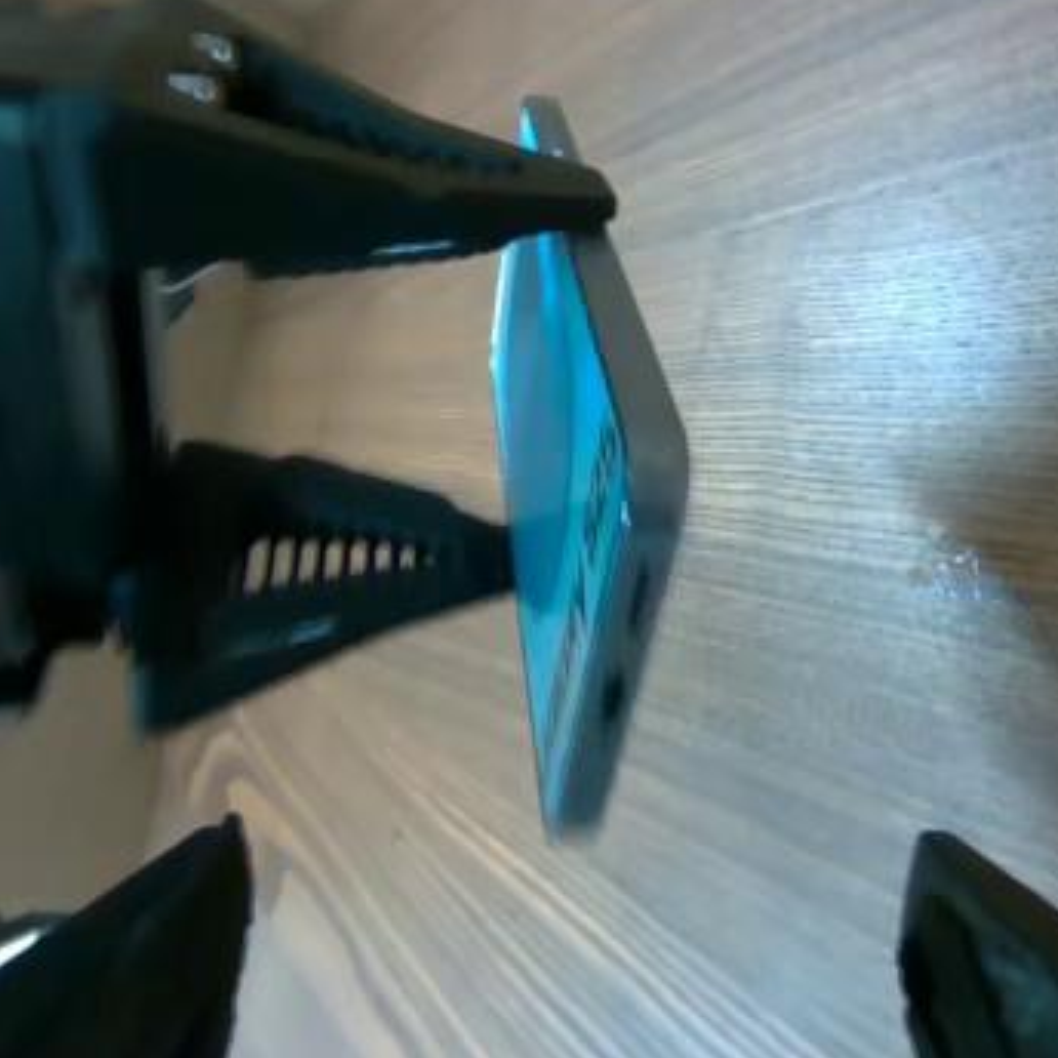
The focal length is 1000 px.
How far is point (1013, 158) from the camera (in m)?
0.250
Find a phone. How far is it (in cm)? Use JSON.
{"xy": [592, 425], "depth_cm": 12.6}
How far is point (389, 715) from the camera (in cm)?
48.7
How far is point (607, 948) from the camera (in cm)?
32.5
